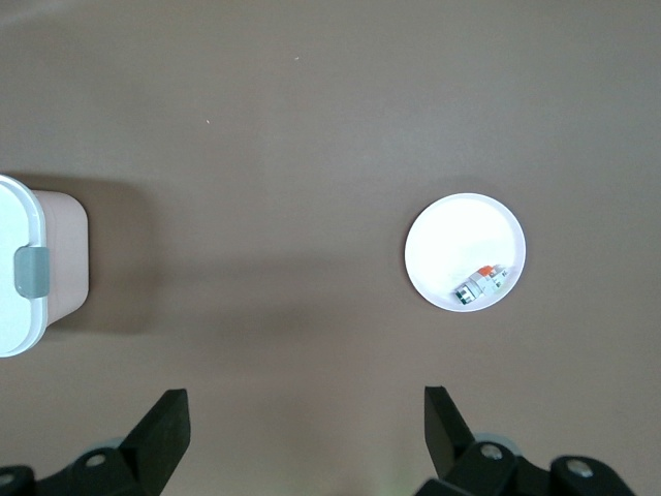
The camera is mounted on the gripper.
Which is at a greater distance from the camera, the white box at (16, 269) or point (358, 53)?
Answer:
Point (358, 53)
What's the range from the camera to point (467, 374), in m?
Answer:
Approximately 0.657 m
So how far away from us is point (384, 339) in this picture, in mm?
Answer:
Approximately 655 mm
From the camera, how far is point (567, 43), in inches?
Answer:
Approximately 23.0 in
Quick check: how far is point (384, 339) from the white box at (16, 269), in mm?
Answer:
Approximately 524 mm
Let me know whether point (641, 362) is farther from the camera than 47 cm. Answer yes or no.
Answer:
Yes
